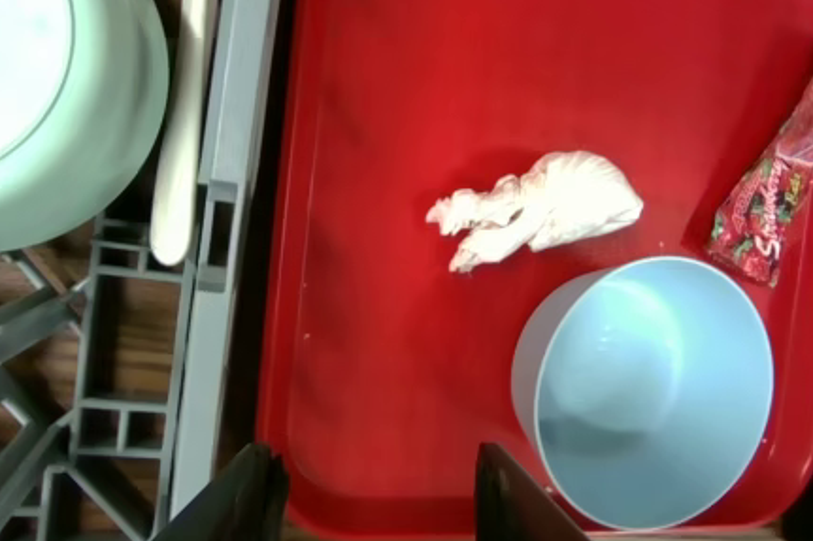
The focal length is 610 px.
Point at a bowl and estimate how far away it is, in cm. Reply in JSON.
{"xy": [646, 357], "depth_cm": 30.8}
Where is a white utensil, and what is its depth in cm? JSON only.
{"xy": [172, 229], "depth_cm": 20.7}
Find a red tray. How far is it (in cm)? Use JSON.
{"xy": [612, 36], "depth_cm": 29.2}
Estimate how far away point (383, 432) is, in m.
0.279
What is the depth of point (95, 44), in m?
0.156
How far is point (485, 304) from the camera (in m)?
0.287
